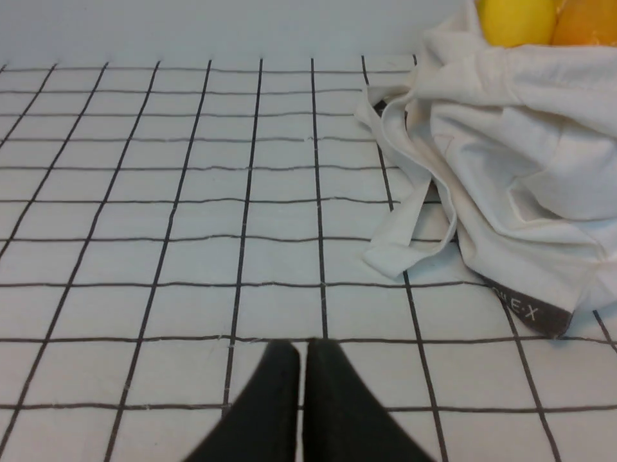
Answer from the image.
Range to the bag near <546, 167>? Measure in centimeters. around 29.4 cm
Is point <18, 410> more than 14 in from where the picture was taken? no
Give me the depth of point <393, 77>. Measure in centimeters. around 50.9 cm
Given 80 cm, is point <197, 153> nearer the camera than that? yes
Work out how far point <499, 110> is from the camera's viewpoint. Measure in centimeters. around 29.8 cm
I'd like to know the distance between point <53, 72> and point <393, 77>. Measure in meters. around 0.296 m
